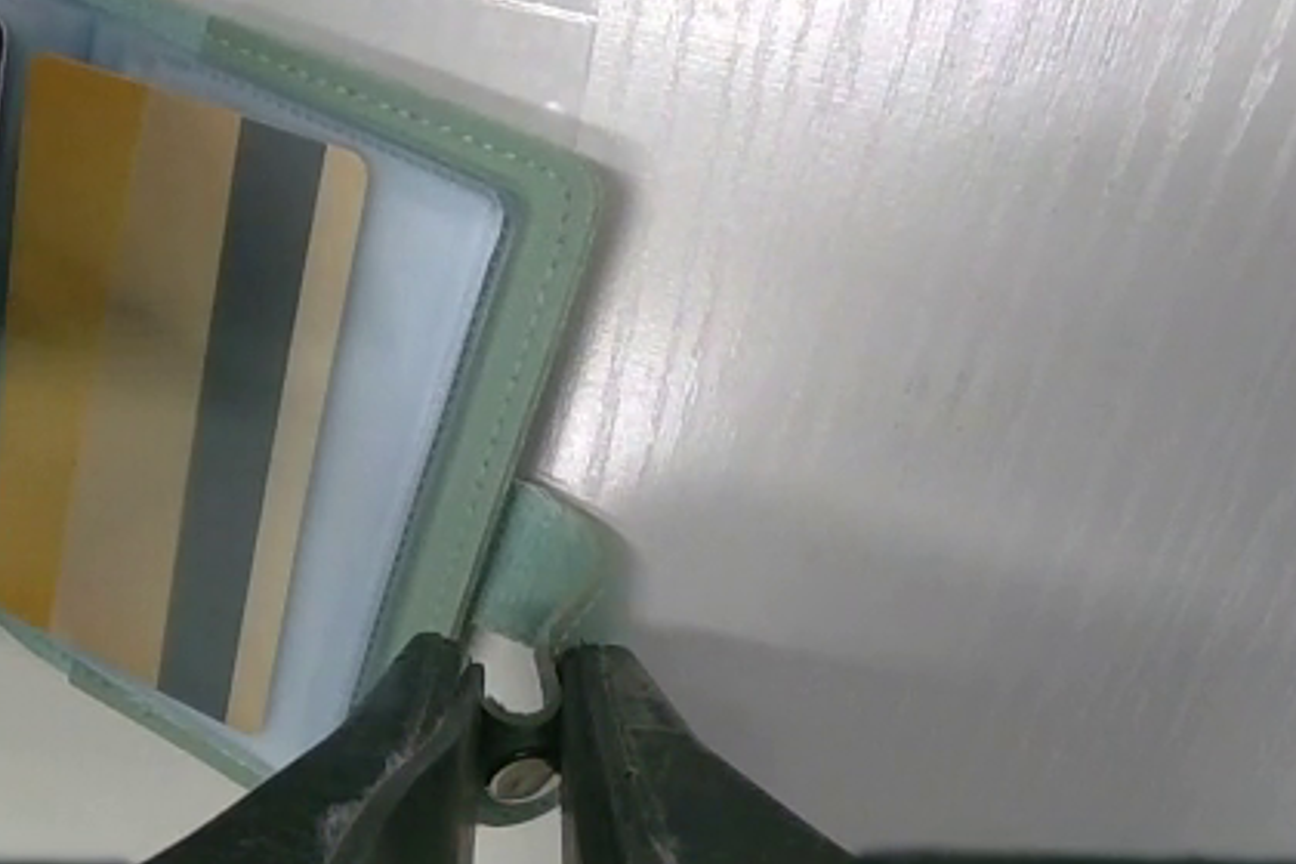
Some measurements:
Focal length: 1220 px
How long is the gold striped card at x=183, y=226 in actual size? Use m.
The physical length of the gold striped card at x=183, y=226 comes to roughly 0.084 meters.
Estimate how far from the lens the gold striped card at x=183, y=226 is. Use m.
The distance between the lens and the gold striped card at x=183, y=226 is 0.162 meters.
